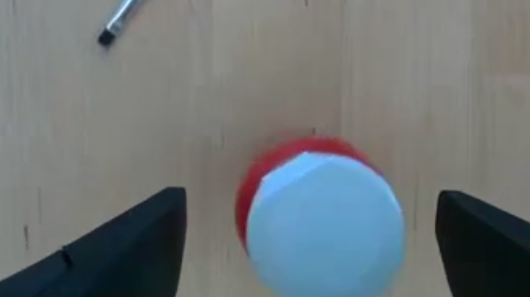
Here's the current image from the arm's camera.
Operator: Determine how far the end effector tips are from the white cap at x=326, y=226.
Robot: 2.5 cm
